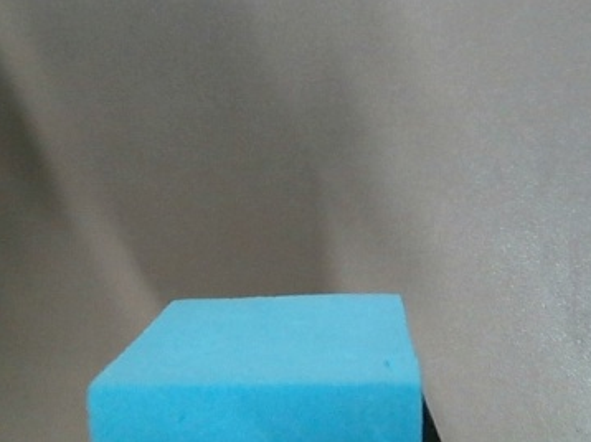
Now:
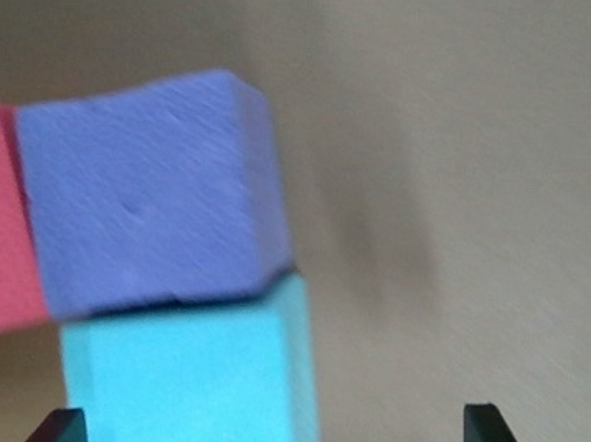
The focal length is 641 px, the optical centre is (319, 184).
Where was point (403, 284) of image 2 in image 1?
out of view
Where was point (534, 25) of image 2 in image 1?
out of view
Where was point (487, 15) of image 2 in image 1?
out of view
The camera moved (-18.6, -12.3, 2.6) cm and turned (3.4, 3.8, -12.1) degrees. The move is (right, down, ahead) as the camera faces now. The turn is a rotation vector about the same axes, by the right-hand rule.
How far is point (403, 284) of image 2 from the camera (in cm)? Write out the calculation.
In image 1: out of view, so can't triangulate
Depth ≈ 21.9 cm
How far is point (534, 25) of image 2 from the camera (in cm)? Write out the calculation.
In image 1: out of view, so can't triangulate
Depth ≈ 21.6 cm
